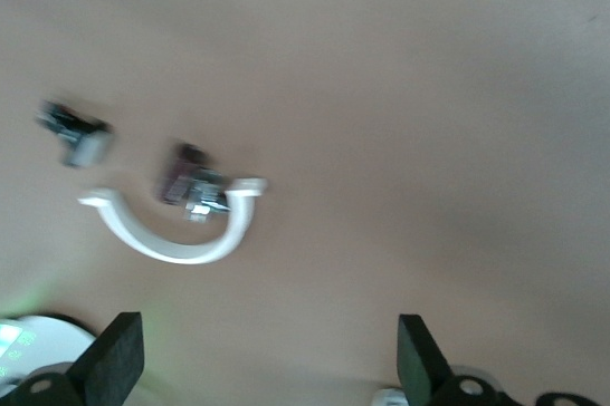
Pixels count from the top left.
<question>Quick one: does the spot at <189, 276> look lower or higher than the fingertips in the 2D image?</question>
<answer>higher</answer>
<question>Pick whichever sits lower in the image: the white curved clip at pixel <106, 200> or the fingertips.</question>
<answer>the fingertips</answer>
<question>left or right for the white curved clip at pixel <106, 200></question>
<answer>left</answer>
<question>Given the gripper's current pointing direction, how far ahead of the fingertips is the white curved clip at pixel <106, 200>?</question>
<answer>12.1 inches</answer>
